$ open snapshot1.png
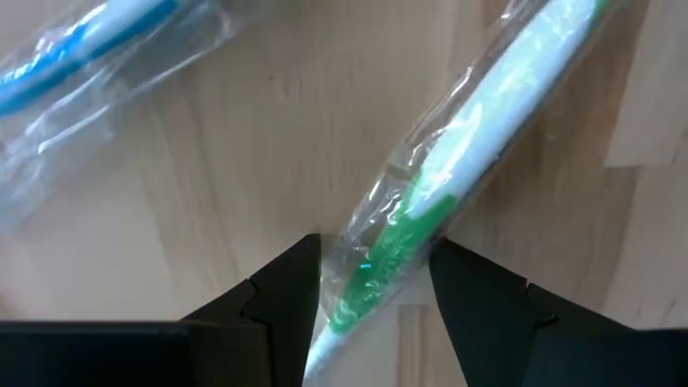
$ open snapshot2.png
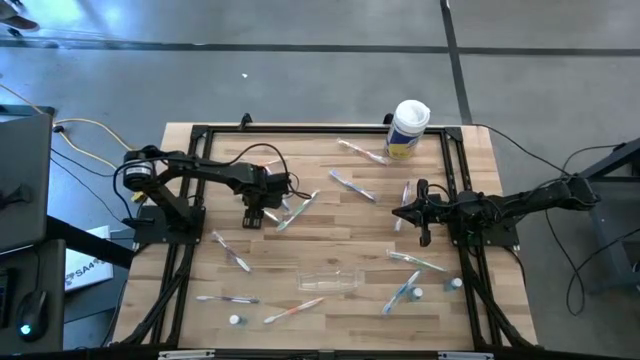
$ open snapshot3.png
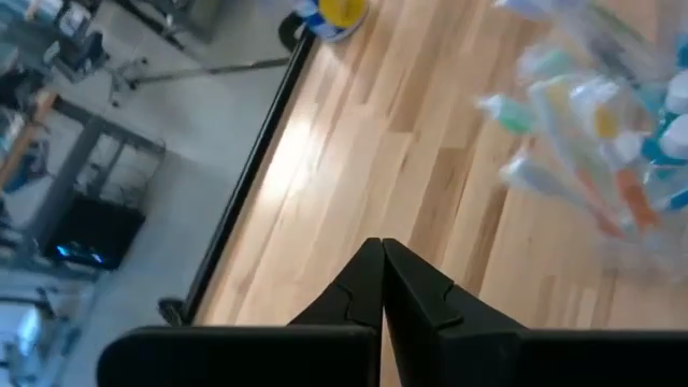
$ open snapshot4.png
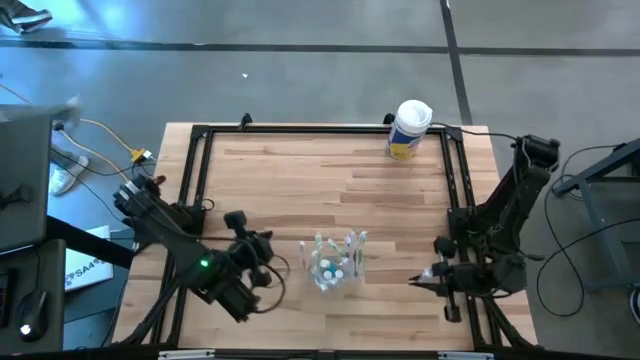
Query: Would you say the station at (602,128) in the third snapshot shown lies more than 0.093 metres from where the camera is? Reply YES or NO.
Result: YES
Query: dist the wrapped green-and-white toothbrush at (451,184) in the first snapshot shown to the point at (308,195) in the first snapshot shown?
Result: 0.036 metres
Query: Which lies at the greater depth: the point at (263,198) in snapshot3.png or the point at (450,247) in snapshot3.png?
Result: the point at (263,198) in snapshot3.png
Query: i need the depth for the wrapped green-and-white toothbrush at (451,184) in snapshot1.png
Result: 0.079 metres
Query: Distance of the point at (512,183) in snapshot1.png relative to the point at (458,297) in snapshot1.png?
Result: 0.032 metres
